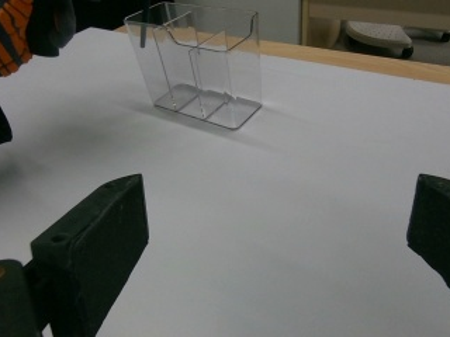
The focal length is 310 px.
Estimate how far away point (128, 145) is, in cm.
31.8
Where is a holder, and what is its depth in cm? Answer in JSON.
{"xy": [198, 63], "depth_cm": 28.4}
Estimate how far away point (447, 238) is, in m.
0.083
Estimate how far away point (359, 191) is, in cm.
24.8
